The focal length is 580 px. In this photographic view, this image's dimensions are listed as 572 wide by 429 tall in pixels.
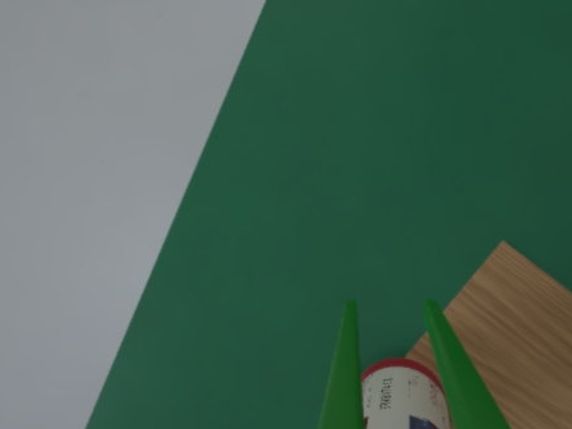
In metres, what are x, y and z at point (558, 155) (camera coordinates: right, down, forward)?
(0.171, -0.037, 0.352)

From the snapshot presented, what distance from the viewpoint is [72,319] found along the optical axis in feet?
4.65

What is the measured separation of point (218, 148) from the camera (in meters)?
0.40

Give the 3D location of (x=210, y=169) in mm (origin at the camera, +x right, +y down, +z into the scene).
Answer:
(-52, -31, 401)

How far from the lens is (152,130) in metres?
1.30

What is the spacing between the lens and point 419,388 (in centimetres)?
35.1

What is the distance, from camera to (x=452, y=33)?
354 mm

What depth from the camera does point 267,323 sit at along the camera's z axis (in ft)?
1.34

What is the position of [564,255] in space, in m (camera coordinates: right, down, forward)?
(0.178, 0.027, 0.360)

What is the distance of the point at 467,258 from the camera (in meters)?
0.37

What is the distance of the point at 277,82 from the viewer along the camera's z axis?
15.04 inches

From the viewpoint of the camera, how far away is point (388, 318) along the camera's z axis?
0.39 m
